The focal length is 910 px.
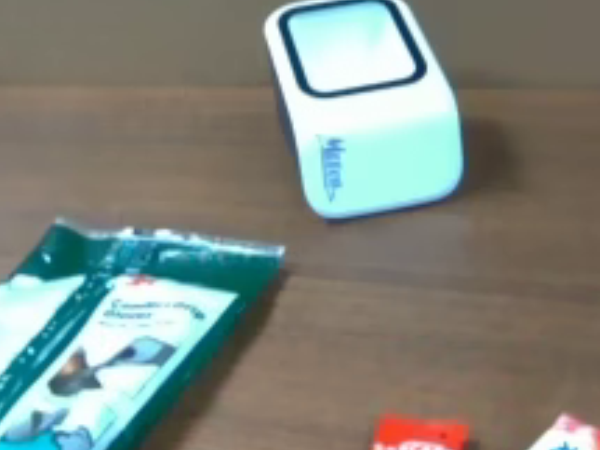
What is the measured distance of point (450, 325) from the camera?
1.344 ft

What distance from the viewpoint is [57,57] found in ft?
2.31

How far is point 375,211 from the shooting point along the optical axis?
0.49 meters

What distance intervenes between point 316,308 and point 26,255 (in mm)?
173

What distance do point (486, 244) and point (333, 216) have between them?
0.273 feet

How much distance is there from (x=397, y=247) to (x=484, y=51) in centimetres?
20.9

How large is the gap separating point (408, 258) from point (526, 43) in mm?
223

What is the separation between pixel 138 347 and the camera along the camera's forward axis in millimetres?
387

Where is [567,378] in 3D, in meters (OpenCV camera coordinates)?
(0.107, 0.060, 0.375)

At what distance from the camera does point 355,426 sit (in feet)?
1.20

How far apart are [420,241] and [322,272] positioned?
54 millimetres

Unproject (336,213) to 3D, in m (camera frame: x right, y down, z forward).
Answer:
(0.019, -0.007, 0.490)

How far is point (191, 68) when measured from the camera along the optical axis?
67.8 cm

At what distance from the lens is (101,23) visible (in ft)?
2.22

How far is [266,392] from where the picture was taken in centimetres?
38.8

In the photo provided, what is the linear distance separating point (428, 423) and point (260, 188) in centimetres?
21.5

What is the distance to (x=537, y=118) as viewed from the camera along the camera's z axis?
1.871ft

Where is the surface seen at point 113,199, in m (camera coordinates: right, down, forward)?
(-0.112, -0.016, 0.540)
